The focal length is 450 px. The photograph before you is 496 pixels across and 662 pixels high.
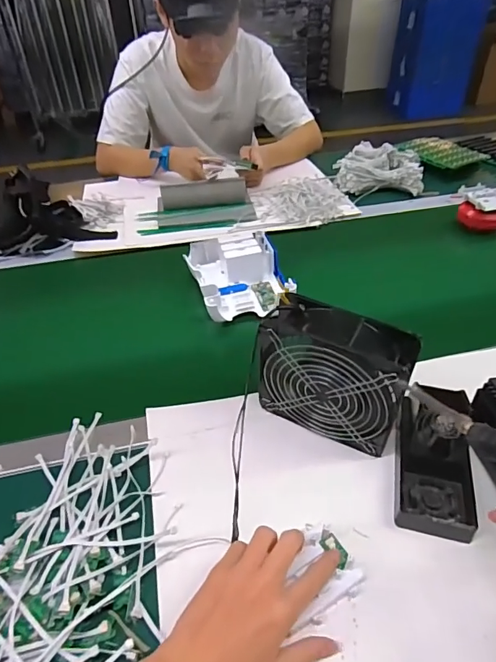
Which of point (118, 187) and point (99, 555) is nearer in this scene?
point (99, 555)

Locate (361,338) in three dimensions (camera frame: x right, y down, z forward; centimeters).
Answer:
(11.3, 0.7, 44.6)

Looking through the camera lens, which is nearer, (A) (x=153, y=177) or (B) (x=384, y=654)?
(B) (x=384, y=654)

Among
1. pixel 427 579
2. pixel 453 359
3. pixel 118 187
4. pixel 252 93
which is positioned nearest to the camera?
pixel 427 579

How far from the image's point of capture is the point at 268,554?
0.367 m

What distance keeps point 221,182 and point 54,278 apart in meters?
0.386

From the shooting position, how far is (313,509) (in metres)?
0.445

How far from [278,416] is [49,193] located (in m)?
0.802

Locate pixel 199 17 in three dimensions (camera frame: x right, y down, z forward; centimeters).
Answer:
(-9.1, -58.6, 83.5)

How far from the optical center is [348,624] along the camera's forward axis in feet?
1.233

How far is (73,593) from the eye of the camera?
0.385 m

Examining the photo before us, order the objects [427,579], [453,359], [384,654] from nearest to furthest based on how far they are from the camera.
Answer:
[384,654], [427,579], [453,359]

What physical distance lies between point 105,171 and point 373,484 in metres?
0.971

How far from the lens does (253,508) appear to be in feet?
1.404

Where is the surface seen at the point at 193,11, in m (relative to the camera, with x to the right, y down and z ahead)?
(-0.102, -0.601, 0.841)

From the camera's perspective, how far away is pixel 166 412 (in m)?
0.526

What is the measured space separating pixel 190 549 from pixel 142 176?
87.2 cm

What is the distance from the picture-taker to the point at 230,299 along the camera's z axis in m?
0.681

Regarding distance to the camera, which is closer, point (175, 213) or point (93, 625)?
point (93, 625)

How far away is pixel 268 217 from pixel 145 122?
0.471 m

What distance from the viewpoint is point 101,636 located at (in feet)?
1.212

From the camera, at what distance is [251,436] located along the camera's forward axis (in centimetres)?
49.6

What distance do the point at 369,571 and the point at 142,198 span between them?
843mm
